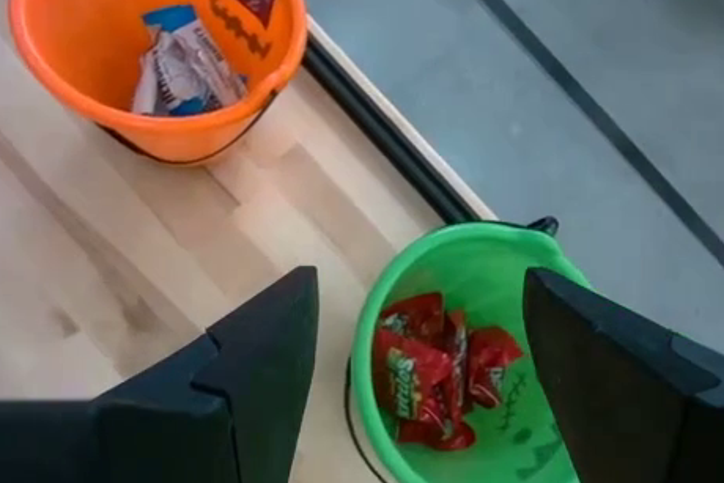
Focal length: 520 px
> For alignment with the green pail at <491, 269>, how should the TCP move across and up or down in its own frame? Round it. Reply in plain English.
In the gripper's frame, pointing the fingers straight at the green pail at <491, 269> calls for a shift of 6 cm right and 11 cm down.
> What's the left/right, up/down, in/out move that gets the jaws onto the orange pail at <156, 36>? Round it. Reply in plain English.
19 cm left, 4 cm up and 33 cm forward in the hand's frame.
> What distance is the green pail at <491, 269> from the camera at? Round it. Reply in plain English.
Looks like 36 cm.
